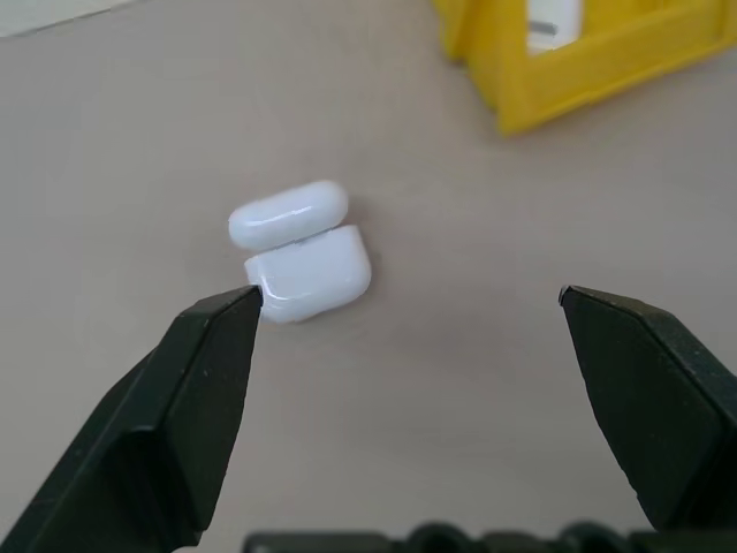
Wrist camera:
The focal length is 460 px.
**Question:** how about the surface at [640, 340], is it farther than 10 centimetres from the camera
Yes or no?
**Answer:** No

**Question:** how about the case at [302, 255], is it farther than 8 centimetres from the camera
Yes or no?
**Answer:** Yes

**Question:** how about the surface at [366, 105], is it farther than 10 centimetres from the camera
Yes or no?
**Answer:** Yes

